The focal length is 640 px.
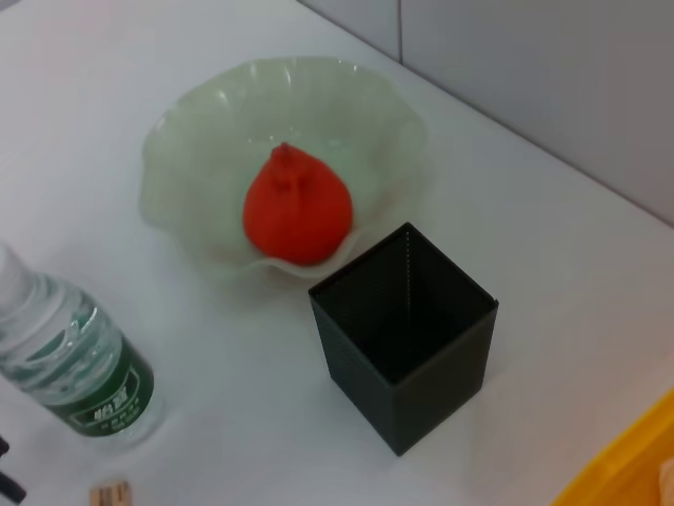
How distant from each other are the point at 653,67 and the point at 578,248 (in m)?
0.130

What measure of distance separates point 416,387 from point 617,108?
0.255m

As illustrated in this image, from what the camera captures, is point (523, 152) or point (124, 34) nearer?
point (523, 152)

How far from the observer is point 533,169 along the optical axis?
1.673 ft

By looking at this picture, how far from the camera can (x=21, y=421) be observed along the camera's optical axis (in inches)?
17.02

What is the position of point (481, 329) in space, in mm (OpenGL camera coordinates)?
(70, -38, -325)

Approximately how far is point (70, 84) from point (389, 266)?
429 mm

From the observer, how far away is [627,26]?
1.299 ft

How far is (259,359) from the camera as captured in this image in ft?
1.444

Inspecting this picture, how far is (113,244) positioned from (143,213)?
66 mm

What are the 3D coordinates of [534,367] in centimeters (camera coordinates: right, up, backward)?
(12.4, -7.3, -41.6)

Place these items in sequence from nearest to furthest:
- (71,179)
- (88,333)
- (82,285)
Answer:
(88,333) < (82,285) < (71,179)

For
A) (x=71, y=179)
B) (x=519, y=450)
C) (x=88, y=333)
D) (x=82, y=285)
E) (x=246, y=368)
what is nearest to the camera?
(x=88, y=333)

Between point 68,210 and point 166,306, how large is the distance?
0.140 m

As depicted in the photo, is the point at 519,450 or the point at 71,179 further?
the point at 71,179

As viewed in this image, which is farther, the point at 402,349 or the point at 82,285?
the point at 82,285

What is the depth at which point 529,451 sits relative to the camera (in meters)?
0.386

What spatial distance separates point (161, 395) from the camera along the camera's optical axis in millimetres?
430

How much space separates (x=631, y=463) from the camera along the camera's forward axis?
274mm

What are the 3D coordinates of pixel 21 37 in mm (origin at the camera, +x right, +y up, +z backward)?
(-342, 230, -682)

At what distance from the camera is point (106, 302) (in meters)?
0.481

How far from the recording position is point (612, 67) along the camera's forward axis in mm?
423

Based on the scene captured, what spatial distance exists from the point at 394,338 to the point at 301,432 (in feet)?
0.281
